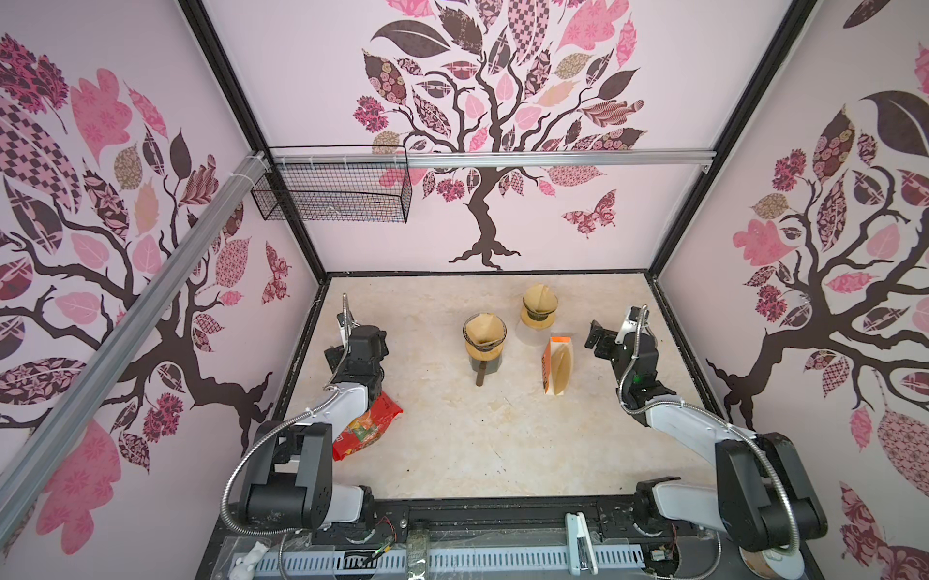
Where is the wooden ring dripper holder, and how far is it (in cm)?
(485, 356), 89.5 cm
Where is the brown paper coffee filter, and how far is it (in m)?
(484, 327), 0.907 m
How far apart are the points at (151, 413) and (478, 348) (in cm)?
65.0
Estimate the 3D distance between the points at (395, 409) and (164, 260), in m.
0.557
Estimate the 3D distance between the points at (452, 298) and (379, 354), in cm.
46.7
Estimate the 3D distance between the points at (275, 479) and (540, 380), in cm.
68.5
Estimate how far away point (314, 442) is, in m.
0.447
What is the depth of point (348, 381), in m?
0.660
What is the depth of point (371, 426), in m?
0.860
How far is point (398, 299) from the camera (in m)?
1.163
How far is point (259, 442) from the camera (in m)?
0.428
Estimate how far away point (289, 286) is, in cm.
105.8
